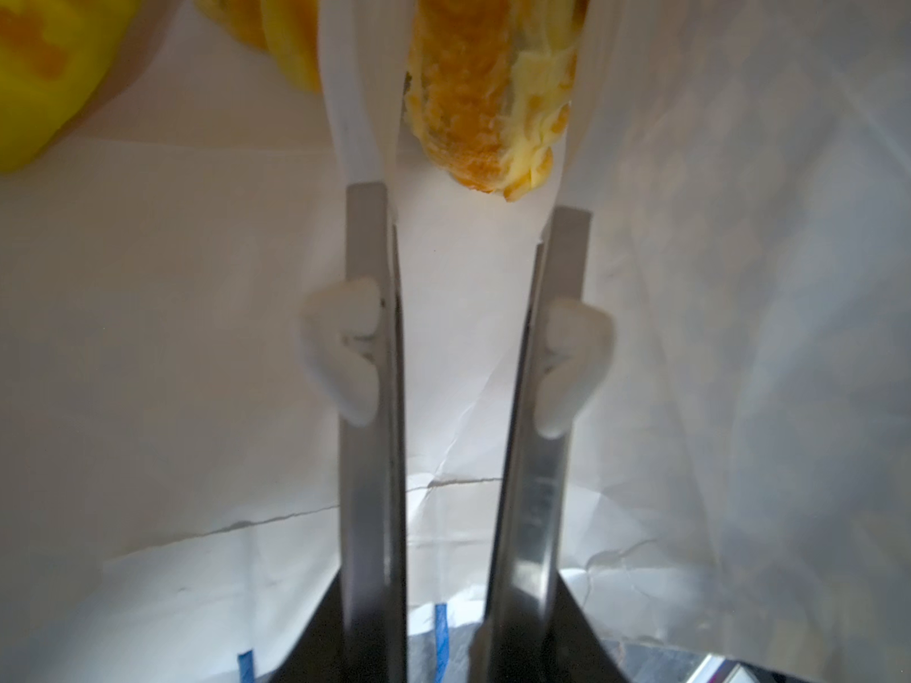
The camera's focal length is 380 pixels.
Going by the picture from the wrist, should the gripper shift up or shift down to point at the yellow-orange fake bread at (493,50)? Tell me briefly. It has to go up to point at the yellow-orange fake bread at (493,50).
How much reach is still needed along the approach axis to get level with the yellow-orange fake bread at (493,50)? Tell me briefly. Approx. 0.066 m.
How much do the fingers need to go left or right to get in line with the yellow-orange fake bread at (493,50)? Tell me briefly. I'd say 0.017 m right.
